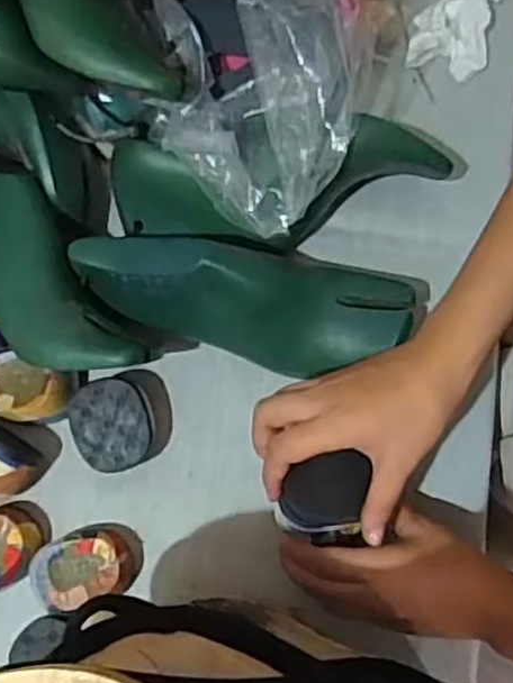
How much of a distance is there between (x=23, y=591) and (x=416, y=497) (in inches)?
10.75

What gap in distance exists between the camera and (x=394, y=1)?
0.599 m

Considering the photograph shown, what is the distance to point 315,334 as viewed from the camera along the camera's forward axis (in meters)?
0.523

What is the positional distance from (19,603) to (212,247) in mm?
269

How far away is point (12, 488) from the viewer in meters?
0.516

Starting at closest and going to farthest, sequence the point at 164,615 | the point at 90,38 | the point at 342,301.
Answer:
the point at 164,615, the point at 90,38, the point at 342,301

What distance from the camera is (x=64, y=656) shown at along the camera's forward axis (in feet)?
1.319

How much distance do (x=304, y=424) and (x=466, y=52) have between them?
0.321 metres

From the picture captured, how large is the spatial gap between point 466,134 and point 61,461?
0.378 meters

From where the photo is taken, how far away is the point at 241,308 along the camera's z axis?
0.511 m

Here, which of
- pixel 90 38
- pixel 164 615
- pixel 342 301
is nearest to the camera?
pixel 164 615

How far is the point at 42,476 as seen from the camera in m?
0.549

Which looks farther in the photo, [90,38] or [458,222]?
[458,222]

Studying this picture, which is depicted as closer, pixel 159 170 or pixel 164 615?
pixel 164 615

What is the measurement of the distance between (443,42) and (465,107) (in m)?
0.049

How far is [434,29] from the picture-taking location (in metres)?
0.581

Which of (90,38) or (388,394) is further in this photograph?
(90,38)

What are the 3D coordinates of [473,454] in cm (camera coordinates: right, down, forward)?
(14.9, 7.8, 52.4)

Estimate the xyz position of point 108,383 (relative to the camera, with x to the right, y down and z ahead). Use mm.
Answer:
(-97, 28, 523)

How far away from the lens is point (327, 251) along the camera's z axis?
0.569 m

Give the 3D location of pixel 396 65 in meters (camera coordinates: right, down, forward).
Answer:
(0.106, -0.207, 0.594)

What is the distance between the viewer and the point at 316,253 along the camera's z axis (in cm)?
57.0

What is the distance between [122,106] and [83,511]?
0.277 meters
